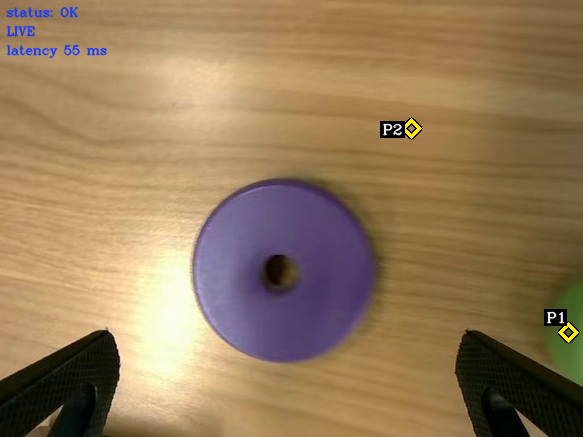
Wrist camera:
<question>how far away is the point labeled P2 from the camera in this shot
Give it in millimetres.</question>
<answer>~156 mm</answer>
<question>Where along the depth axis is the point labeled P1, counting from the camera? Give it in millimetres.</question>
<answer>~134 mm</answer>
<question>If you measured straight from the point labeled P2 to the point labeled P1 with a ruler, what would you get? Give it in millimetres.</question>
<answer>~102 mm</answer>
